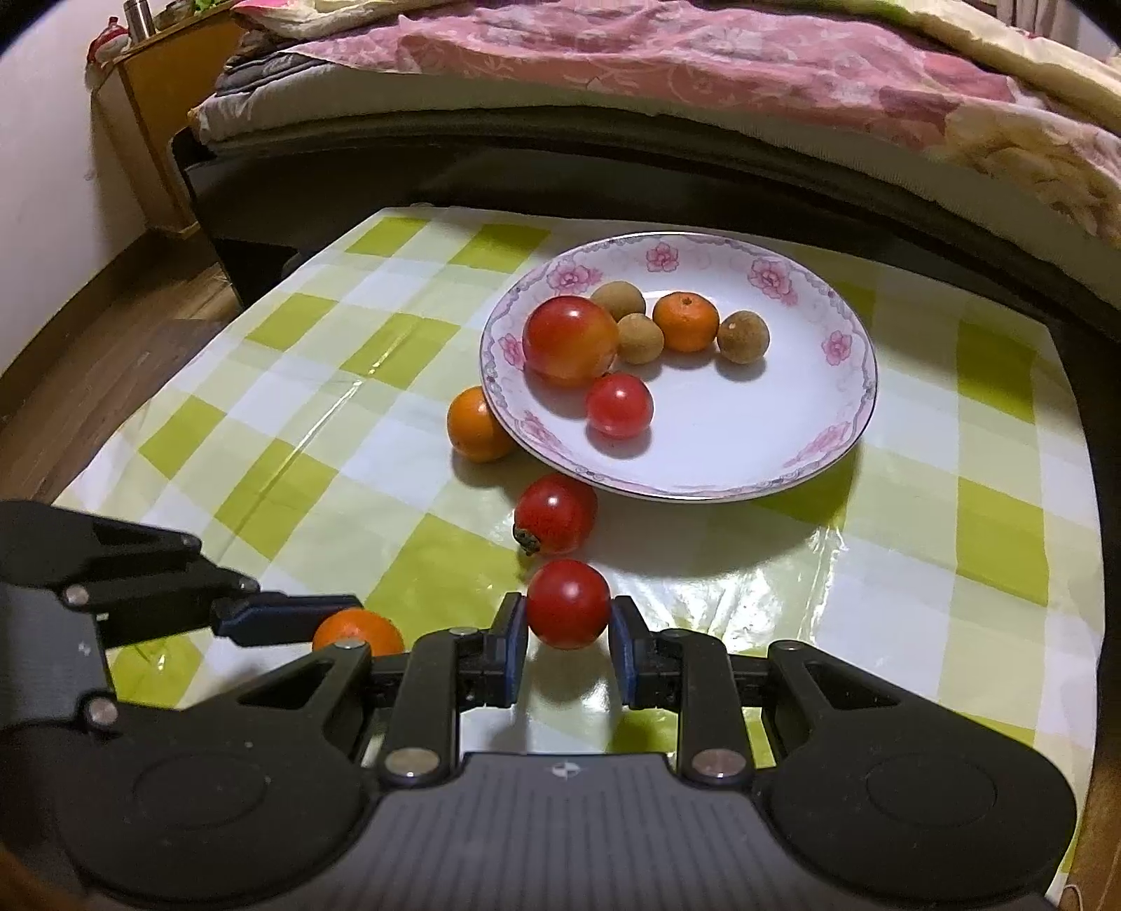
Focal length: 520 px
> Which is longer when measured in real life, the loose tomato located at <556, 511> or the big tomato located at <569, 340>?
the big tomato
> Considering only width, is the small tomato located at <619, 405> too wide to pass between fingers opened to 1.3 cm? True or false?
true
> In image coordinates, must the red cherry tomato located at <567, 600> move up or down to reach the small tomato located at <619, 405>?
up
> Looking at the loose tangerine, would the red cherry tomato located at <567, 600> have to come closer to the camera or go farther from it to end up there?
farther
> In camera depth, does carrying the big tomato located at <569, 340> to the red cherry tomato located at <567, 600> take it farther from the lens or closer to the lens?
closer
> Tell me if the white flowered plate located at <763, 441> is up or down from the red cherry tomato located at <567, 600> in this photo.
up
